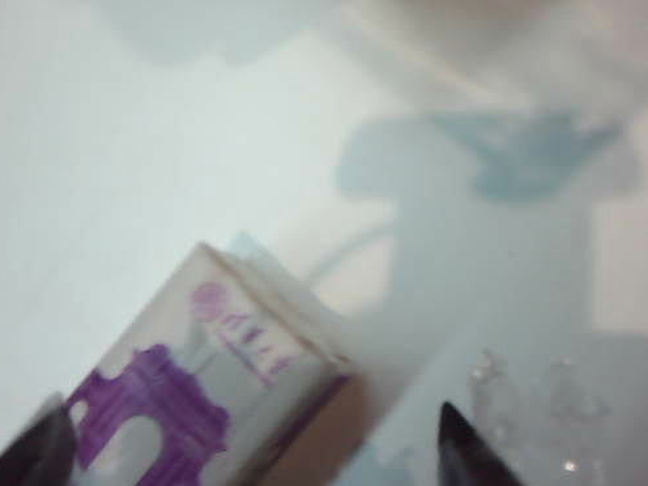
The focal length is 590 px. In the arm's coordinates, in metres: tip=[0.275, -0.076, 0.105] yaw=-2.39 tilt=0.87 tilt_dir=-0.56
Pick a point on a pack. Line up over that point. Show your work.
Pack: pixel (209, 389)
Where the gripper would land: (357, 411)
Offset right in the picture: about -0.028 m
Offset up in the picture: about 0.005 m
Picture right, in the arm's axes = (cos(yaw), sin(yaw)) = (cos(-2.39), sin(-2.39)) = (-0.731, -0.683)
Picture up, in the arm's axes = (-sin(yaw), cos(yaw)) = (0.683, -0.731)
Move = offset right * picture right + offset up * picture up = -0.028 * (-0.731, -0.683) + 0.005 * (0.683, -0.731) = (0.024, 0.015) m
Goal = tip + move = (0.275, -0.076) + (0.024, 0.015) = (0.299, -0.061) m
Length of the move = sqrt(0.024^2 + 0.015^2) = 0.028 m
Lined up already (within 0.02 m)? 0.028 >= 0.02, so no
